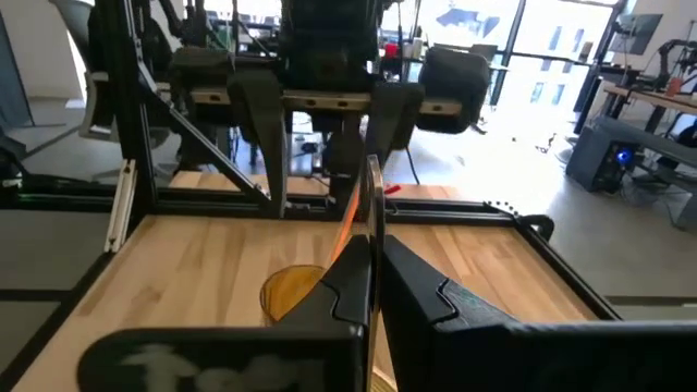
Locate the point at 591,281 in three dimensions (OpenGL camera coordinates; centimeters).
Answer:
(135.2, -48.6, -193.7)

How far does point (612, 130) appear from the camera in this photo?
297.7cm

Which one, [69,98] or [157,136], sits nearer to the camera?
[157,136]

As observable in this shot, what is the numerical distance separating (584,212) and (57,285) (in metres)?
3.112

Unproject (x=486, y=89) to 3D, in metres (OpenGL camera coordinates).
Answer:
(0.081, 0.060, -0.204)

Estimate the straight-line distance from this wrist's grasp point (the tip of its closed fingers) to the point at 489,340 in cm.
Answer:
6.6

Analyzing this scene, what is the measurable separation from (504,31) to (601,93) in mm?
1292

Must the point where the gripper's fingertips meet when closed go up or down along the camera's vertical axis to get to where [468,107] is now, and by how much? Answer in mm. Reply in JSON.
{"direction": "up", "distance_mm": 72}

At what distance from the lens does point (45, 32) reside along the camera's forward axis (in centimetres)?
310.9

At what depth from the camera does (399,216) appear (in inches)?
27.38

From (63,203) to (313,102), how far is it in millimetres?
625

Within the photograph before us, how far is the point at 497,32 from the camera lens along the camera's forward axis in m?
4.187

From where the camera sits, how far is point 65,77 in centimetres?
332.8

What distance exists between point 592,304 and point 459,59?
1.704 feet

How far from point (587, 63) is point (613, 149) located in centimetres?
160.5

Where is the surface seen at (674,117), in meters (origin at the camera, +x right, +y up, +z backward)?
(2.960, 0.688, -3.169)

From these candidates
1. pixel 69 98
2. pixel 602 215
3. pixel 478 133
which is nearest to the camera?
pixel 602 215

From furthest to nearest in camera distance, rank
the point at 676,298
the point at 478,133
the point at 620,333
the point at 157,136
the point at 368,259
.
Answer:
1. the point at 478,133
2. the point at 676,298
3. the point at 157,136
4. the point at 368,259
5. the point at 620,333

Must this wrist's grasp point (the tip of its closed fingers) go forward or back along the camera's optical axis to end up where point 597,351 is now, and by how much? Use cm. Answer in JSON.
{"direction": "back", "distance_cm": 7.4}

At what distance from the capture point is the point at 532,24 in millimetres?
4129

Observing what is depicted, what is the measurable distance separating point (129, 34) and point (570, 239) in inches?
102.21

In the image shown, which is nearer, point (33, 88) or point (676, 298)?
point (676, 298)

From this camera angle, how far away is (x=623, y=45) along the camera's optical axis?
10.860ft

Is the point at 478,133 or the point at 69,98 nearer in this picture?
the point at 69,98

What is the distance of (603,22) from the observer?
4023 mm

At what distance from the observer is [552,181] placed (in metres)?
3.172

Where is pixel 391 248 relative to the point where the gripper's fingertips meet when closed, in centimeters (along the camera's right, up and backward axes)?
(0.1, 0.4, 1.5)
